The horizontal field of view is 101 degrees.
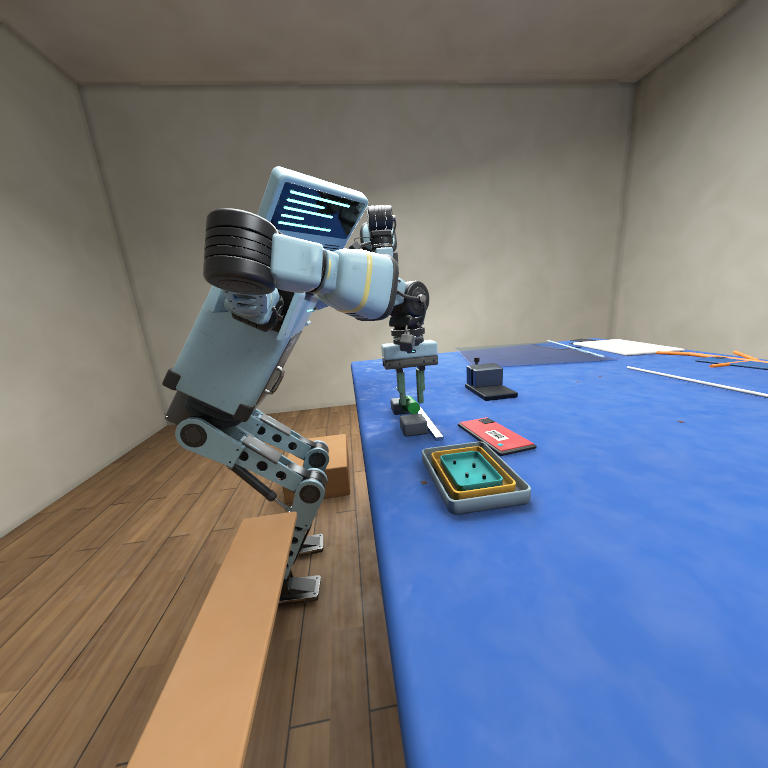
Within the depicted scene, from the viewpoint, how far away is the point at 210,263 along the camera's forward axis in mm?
413

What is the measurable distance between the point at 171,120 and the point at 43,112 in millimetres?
780

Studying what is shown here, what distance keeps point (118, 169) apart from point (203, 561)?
10.297 feet

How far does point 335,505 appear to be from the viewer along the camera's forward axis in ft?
5.406

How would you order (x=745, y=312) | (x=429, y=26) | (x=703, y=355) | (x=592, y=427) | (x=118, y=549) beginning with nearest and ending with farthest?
1. (x=592, y=427)
2. (x=703, y=355)
3. (x=118, y=549)
4. (x=429, y=26)
5. (x=745, y=312)

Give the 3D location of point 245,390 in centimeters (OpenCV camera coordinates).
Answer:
(-39.5, 1.9, 89.9)

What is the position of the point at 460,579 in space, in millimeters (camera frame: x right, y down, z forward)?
(74, 189, 304)

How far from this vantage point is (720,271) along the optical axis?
242.8cm

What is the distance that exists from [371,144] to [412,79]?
0.586 m

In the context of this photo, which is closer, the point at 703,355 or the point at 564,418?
the point at 564,418

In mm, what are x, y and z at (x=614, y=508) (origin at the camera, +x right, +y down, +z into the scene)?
(281, 152, 383)

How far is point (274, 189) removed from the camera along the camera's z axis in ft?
2.407

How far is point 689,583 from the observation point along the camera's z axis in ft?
0.924

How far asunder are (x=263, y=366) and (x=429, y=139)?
2973mm

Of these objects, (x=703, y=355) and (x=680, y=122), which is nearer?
(x=703, y=355)

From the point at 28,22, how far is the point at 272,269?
10.442ft

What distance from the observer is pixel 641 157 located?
2.943 m

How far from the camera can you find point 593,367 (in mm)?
1058

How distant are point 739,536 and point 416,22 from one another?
123.50 inches

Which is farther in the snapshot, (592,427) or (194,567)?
(194,567)

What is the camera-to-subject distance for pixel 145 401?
283.0 centimetres

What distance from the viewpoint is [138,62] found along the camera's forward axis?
2.253m

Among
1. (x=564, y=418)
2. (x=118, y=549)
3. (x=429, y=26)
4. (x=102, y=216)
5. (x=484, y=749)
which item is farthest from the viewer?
(x=102, y=216)
